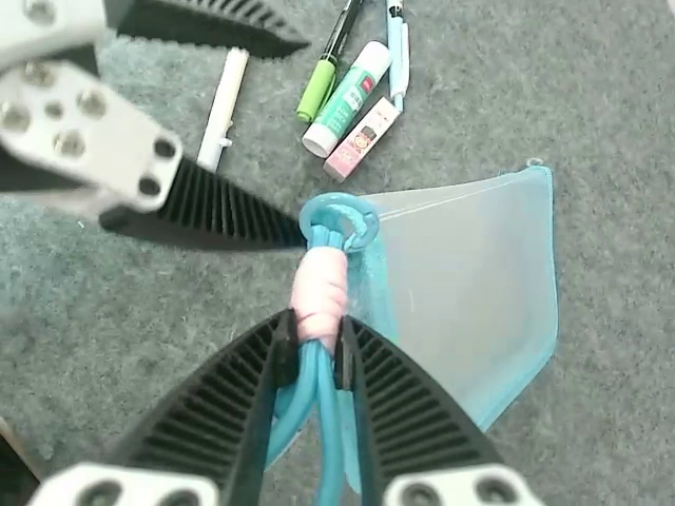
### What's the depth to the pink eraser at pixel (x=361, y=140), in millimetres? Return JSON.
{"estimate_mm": 303}

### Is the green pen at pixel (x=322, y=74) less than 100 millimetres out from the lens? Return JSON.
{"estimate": false}

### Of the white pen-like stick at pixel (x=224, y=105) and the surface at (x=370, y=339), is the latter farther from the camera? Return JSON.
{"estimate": false}

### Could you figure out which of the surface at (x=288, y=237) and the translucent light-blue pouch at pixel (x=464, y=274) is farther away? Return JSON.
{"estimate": "translucent light-blue pouch at pixel (x=464, y=274)"}

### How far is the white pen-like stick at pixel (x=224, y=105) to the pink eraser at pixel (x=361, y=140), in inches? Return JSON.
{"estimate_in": 3.4}

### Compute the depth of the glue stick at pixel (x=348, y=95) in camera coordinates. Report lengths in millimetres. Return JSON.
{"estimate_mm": 302}

